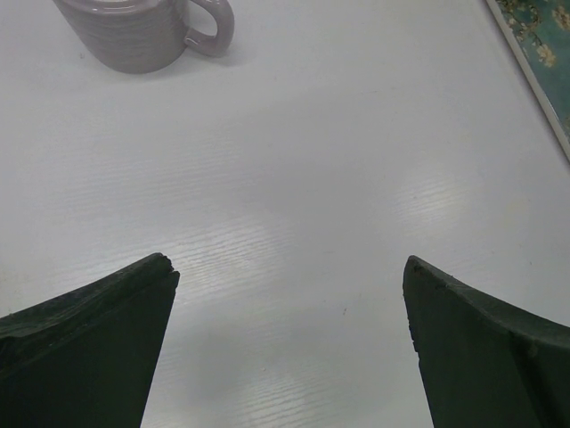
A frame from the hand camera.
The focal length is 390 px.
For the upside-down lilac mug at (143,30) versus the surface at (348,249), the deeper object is the surface at (348,249).
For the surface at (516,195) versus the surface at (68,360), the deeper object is the surface at (516,195).
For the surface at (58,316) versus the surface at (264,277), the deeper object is the surface at (264,277).
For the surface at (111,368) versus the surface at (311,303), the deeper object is the surface at (311,303).
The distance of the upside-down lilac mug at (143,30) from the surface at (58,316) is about 26 cm.
